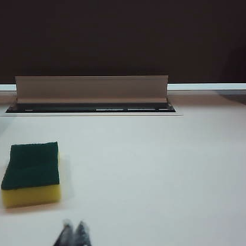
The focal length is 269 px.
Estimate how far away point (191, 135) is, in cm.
49.8
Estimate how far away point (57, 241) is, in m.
0.286
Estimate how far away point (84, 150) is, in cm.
45.1
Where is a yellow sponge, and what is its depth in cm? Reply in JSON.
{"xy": [32, 173], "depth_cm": 34.7}
